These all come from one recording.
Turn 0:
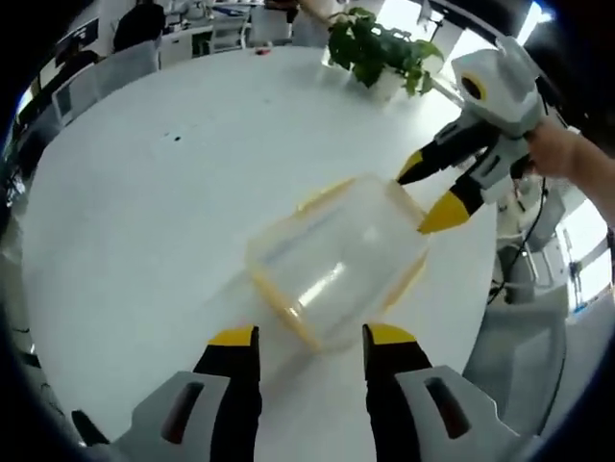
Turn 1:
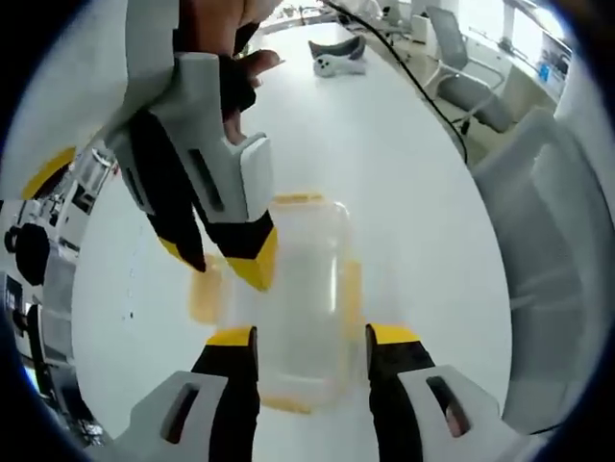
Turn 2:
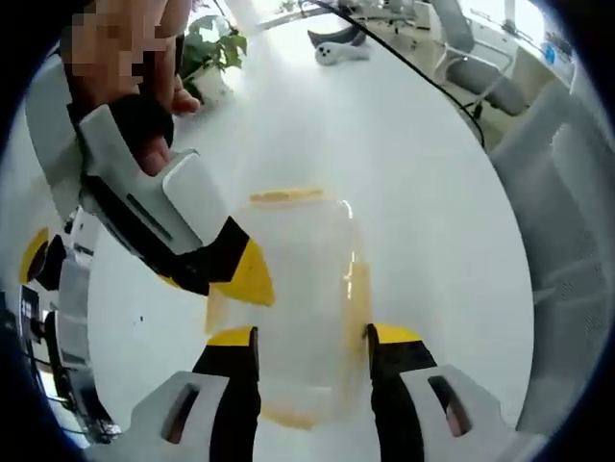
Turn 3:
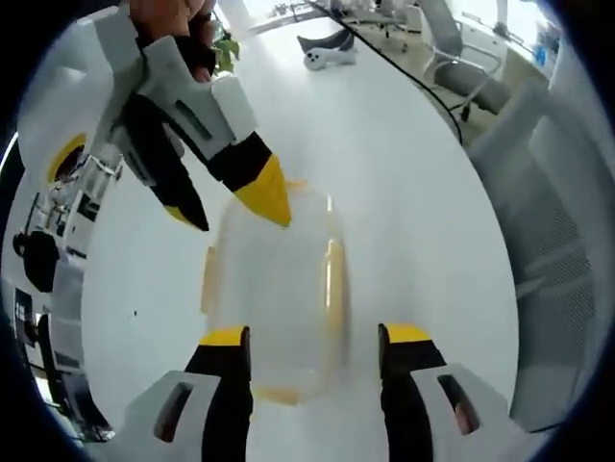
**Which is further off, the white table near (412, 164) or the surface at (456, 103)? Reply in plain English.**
Seen from the camera, of the white table near (412, 164) and the surface at (456, 103) the further one is the surface at (456, 103).

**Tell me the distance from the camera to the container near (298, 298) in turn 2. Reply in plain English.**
The image puts the container near (298, 298) in turn 2 at a depth of 7.9 inches.

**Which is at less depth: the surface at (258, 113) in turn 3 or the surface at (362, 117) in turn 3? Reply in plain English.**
Depth-wise, of the surface at (258, 113) in turn 3 and the surface at (362, 117) in turn 3, the nearer is the surface at (362, 117) in turn 3.

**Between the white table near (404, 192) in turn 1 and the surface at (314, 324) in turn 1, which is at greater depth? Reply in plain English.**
Between the white table near (404, 192) in turn 1 and the surface at (314, 324) in turn 1, the one lying at greater depth is the white table near (404, 192) in turn 1.

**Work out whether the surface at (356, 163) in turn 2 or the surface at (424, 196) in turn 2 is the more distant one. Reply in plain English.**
Comparing how far the surface at (356, 163) in turn 2 and the surface at (424, 196) in turn 2 are from the camera, the farther is the surface at (356, 163) in turn 2.

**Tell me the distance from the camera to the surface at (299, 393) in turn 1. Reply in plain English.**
The camera's distance to the surface at (299, 393) in turn 1 comes out to 6.6 inches.

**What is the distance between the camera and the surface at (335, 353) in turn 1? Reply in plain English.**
The camera sees the surface at (335, 353) in turn 1 at a depth of 7.2 inches.

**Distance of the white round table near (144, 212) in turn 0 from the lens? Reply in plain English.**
Seen from the camera, the white round table near (144, 212) in turn 0 lies at a depth of 7.7 inches.

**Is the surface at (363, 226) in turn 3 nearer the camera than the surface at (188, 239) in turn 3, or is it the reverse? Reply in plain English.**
When the surface at (363, 226) in turn 3 and the surface at (188, 239) in turn 3 are compared by distance to the camera, the closer is the surface at (363, 226) in turn 3.

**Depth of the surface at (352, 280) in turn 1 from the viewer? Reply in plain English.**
Seen from the camera, the surface at (352, 280) in turn 1 lies at a depth of 8.4 inches.

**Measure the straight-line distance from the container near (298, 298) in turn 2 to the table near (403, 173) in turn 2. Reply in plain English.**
The distance separating the container near (298, 298) in turn 2 and the table near (403, 173) in turn 2 is roughly 7.3 inches.

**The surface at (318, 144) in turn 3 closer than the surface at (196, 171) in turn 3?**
yep

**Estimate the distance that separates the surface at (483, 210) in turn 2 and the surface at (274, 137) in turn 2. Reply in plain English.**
Going straight from the surface at (483, 210) in turn 2 to the surface at (274, 137) in turn 2 covers 12.6 inches.

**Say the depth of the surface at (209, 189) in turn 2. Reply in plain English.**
The estimated depth of the surface at (209, 189) in turn 2 from the camera is 2.4 inches.

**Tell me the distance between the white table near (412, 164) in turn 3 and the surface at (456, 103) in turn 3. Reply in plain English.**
Going straight from the white table near (412, 164) in turn 3 to the surface at (456, 103) in turn 3 covers 44.5 inches.

